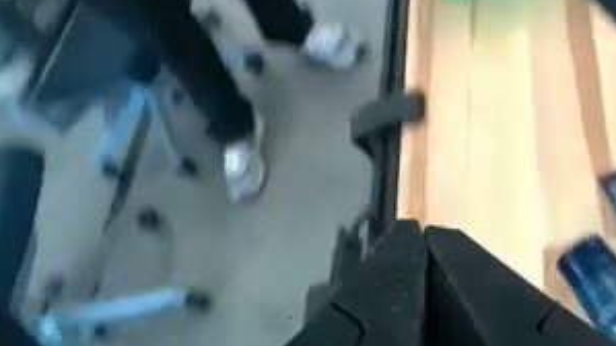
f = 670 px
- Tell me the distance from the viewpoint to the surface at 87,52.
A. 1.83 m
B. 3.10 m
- A
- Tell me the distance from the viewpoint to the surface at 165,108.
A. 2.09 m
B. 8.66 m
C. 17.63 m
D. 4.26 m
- A
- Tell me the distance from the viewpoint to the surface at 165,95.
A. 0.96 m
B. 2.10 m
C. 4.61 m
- B
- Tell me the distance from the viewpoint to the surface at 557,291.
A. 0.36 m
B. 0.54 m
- A
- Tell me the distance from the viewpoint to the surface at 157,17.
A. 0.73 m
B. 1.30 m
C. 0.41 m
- B
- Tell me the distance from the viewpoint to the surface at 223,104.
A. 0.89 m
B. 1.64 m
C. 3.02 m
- B
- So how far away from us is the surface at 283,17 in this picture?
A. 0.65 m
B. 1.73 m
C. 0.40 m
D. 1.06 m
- B
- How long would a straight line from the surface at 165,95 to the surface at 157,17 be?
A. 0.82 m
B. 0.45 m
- A
